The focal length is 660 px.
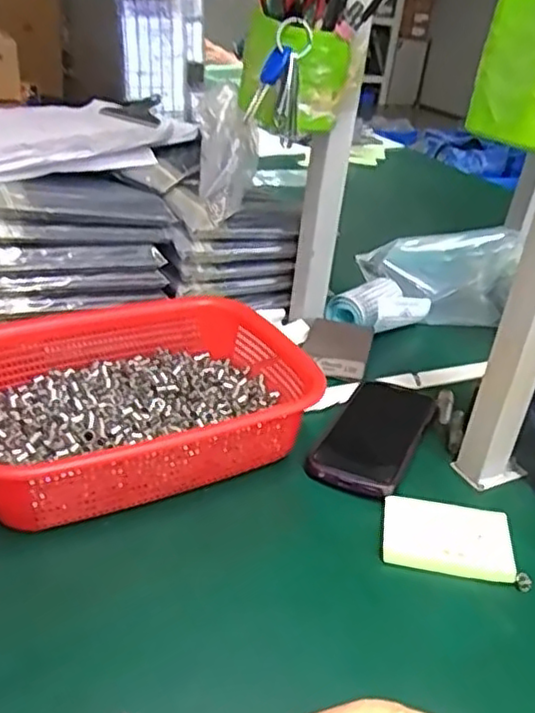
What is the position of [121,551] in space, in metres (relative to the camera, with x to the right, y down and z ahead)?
(-0.104, 0.140, 0.465)

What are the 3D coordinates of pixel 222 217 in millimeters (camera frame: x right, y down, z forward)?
(-46, -139, 698)

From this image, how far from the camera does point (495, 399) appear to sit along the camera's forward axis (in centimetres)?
53.0

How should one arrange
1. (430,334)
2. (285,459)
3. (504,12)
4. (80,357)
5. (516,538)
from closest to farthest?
(504,12) < (516,538) < (285,459) < (80,357) < (430,334)

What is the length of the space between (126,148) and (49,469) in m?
0.43

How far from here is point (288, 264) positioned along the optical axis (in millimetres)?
777

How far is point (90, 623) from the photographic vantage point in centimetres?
41.5

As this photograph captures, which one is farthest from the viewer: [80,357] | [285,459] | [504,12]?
[80,357]

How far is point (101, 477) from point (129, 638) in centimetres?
10.9

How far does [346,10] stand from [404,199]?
1078 mm

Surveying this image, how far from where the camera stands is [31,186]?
65.7 cm

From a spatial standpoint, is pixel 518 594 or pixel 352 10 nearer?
pixel 518 594

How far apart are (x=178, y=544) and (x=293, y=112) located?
0.38m

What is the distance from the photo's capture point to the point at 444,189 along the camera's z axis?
1588mm

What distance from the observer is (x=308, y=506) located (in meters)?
0.51

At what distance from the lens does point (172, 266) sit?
28.60 inches

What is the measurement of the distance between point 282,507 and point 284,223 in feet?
1.22

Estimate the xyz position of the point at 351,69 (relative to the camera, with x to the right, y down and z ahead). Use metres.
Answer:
(0.078, -0.261, 0.637)

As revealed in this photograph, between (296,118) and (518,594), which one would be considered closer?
(518,594)

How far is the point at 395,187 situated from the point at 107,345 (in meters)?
1.20

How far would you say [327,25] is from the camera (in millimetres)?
600

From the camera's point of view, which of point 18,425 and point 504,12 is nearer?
point 504,12

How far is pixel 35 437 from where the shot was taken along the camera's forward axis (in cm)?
49.8
